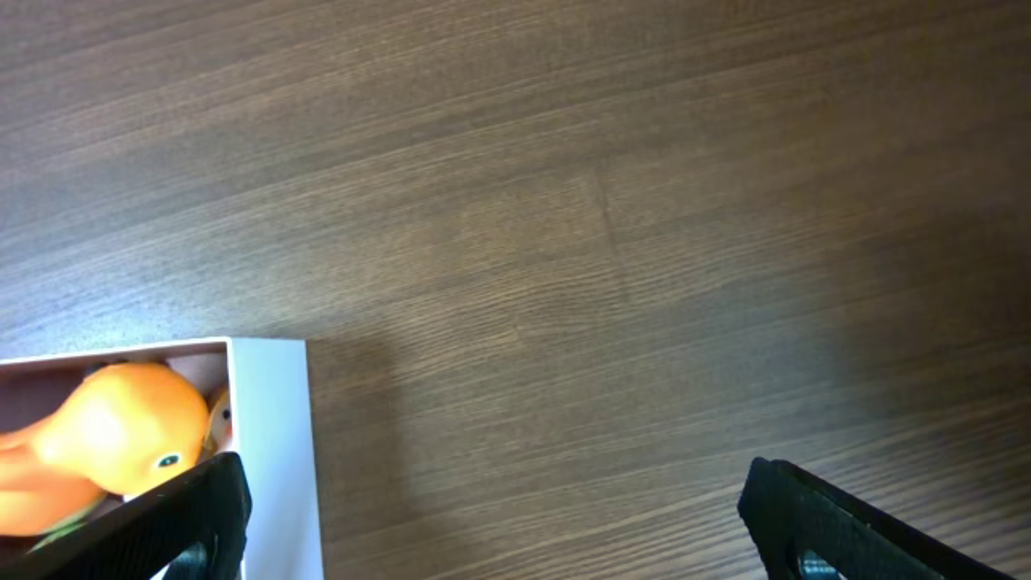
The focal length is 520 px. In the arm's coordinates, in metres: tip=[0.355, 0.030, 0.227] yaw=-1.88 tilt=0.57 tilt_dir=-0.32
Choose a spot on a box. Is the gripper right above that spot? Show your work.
Box: pixel (252, 363)
Spot straight below the gripper: (507, 395)
Gap right in the picture ≈ -0.130 m
Gap up in the picture ≈ 0.018 m
Picture right, in the arm's axes = (cos(yaw), sin(yaw)) = (cos(-1.88), sin(-1.88)) = (-0.304, -0.953)
Picture up, in the arm's axes = (-sin(yaw), cos(yaw)) = (0.953, -0.304)
Move = gap right * picture right + gap up * picture up = -0.130 * (-0.304, -0.953) + 0.018 * (0.953, -0.304) = (0.057, 0.118) m
Target = tip + move = (0.355, 0.030) + (0.057, 0.118) = (0.412, 0.148) m
Distance to move = sqrt(0.057^2 + 0.118^2) = 0.131 m
Lined up (within 0.02 m)? 0.131 >= 0.02, so no
